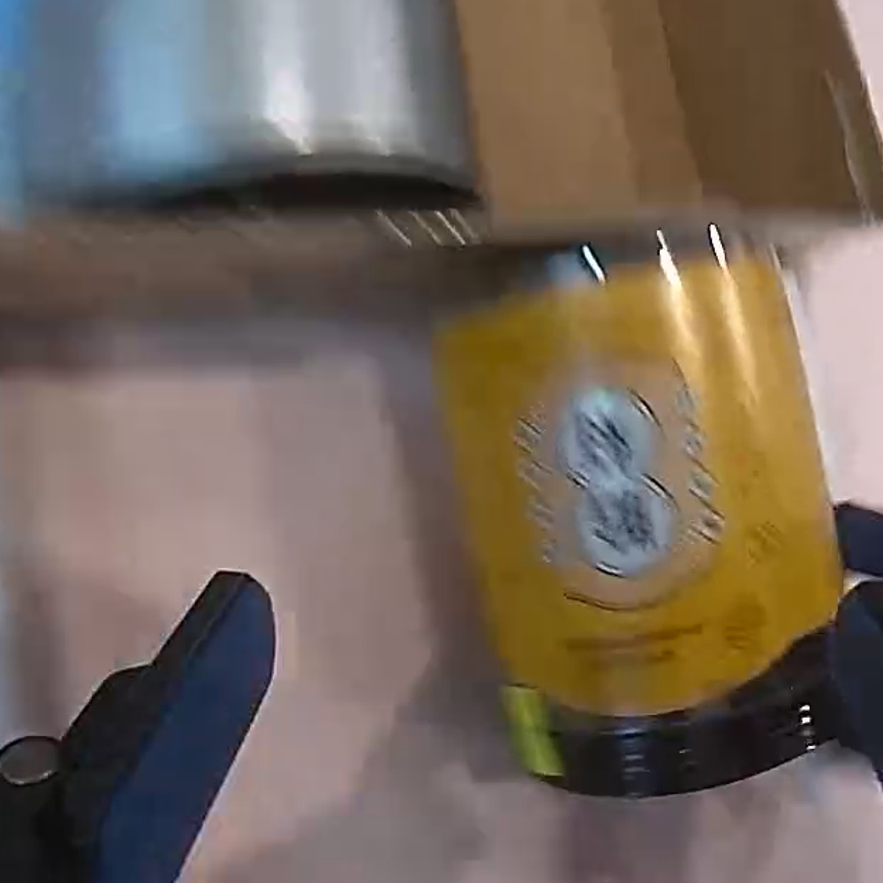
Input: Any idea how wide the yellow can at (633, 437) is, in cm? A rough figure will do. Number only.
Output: 7
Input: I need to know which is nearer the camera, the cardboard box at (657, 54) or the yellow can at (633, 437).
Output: yellow can
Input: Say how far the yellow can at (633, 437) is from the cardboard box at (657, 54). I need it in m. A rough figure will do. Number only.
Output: 0.17
